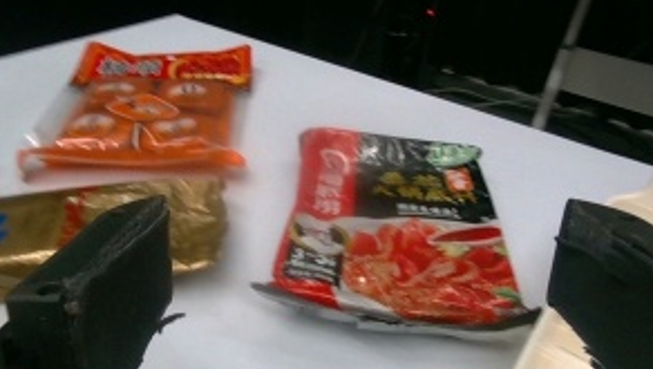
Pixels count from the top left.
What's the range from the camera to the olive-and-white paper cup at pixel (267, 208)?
not in frame
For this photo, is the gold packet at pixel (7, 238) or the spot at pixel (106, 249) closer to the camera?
the spot at pixel (106, 249)
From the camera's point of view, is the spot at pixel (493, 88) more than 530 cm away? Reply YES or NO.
NO
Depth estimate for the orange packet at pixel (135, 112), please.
roughly 41.5 cm
